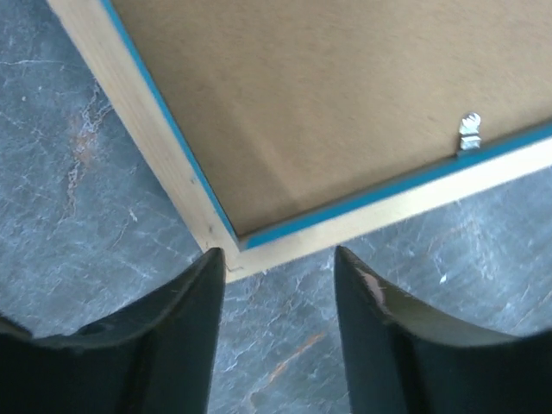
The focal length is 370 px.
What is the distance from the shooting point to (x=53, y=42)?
0.441ft

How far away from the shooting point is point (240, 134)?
14.8 centimetres

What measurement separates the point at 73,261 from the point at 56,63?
0.094 m

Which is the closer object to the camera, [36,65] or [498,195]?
[36,65]

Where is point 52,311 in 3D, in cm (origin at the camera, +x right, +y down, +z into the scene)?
(-11.9, 5.6, 19.8)

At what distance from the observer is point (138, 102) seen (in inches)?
5.39

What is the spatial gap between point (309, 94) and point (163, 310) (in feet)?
0.316

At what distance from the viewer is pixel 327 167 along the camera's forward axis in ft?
0.527

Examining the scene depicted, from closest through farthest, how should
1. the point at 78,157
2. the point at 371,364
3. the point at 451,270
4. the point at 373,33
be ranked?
the point at 371,364, the point at 373,33, the point at 78,157, the point at 451,270

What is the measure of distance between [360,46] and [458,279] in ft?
0.501

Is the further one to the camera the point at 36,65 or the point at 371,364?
the point at 36,65

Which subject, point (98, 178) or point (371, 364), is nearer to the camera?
point (371, 364)

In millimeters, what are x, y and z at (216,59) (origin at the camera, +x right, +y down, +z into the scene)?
(-21, -53, 134)

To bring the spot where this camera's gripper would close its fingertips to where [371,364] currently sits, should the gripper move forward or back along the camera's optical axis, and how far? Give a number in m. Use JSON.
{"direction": "back", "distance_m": 0.066}

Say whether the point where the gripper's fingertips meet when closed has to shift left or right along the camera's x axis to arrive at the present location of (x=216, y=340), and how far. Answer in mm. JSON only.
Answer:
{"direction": "left", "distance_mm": 21}

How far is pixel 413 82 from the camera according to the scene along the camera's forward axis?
14.6 centimetres

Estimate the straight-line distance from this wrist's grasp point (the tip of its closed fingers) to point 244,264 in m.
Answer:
0.029

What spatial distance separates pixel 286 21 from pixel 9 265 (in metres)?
0.169

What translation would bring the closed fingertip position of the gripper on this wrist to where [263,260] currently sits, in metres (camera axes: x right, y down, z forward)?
(-0.007, 0.005, 0.024)

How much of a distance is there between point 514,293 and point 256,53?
0.216 metres

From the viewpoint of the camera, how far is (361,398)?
94 mm

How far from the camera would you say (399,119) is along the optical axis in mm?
154

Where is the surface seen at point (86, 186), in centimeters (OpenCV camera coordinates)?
(-8.3, -0.9, 16.4)

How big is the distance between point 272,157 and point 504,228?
0.461ft

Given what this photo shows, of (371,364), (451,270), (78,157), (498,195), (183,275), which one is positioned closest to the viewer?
(371,364)

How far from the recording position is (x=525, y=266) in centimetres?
22.0

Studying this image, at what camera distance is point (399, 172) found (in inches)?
6.55
